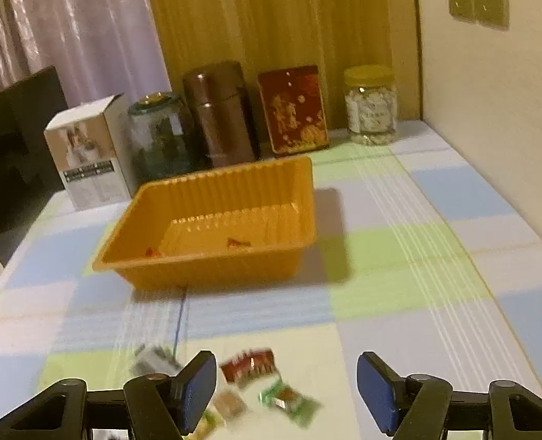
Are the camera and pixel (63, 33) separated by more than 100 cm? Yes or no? yes
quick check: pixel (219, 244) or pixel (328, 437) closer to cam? pixel (328, 437)
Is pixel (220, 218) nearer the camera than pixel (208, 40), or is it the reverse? pixel (220, 218)
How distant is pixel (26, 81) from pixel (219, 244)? approx. 76.2 cm
